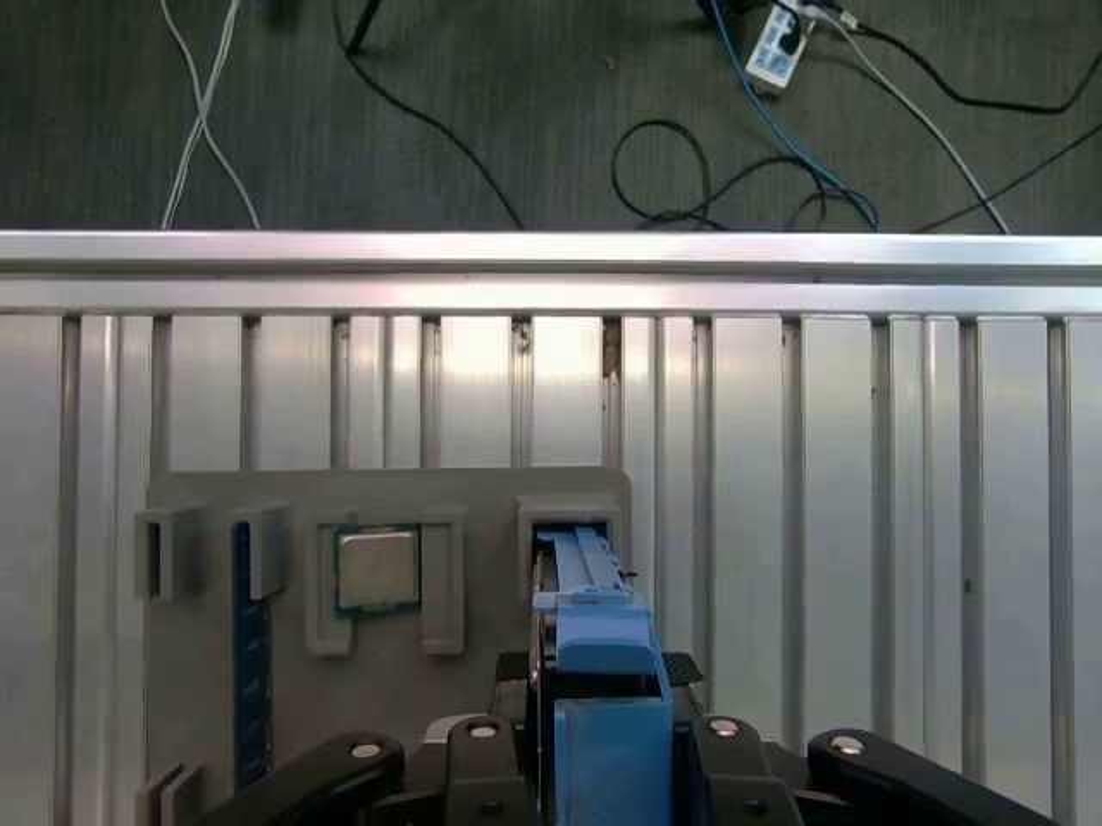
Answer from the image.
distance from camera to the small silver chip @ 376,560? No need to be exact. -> I'd say 28 centimetres.
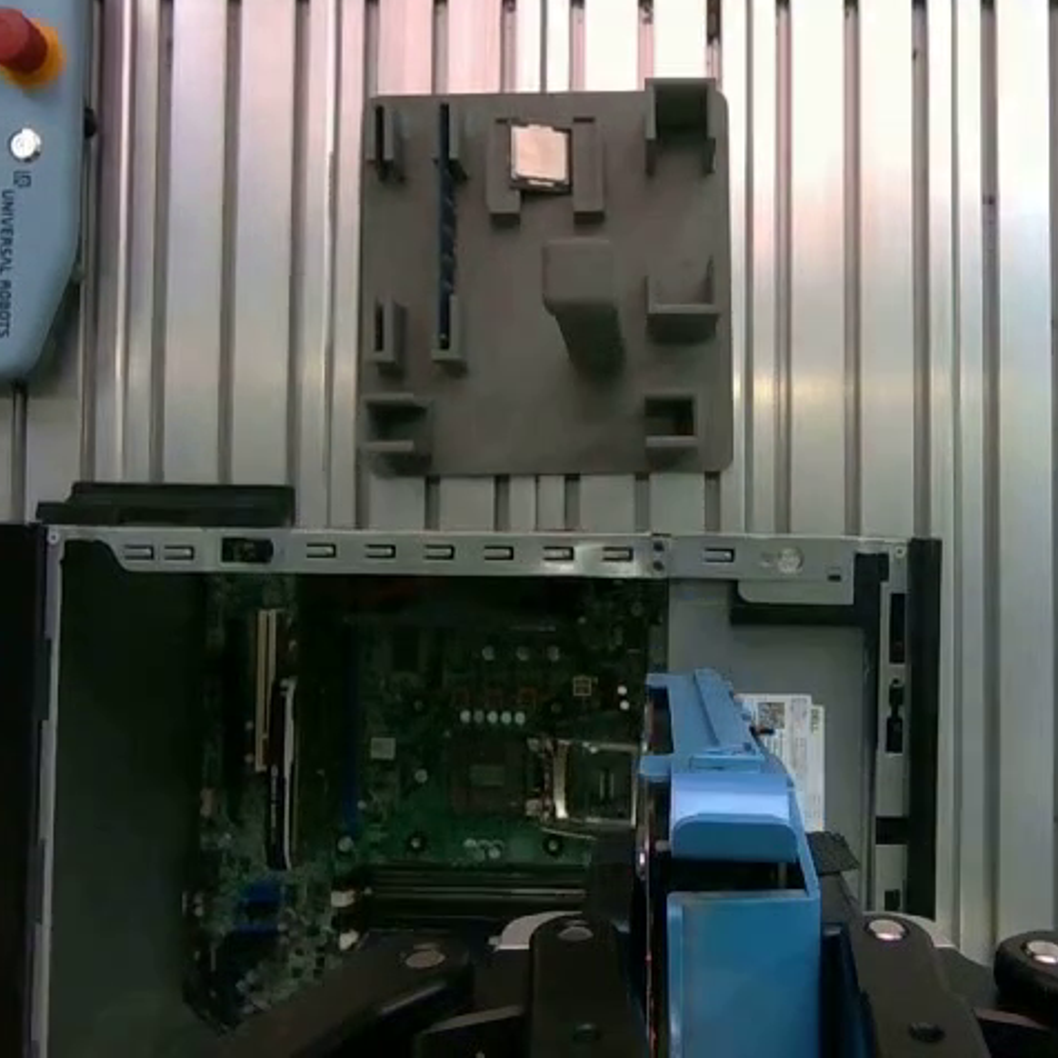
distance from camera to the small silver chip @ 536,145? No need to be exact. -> I'd say 49 centimetres.
